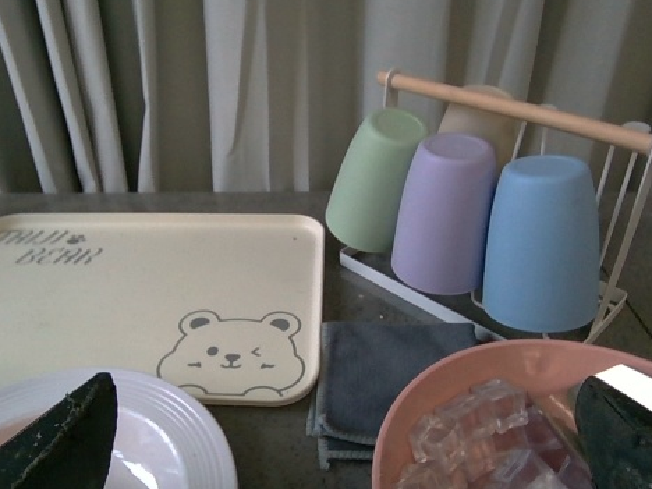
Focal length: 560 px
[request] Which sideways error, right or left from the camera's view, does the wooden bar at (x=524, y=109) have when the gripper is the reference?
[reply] Right
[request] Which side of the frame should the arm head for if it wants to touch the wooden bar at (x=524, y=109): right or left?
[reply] Right
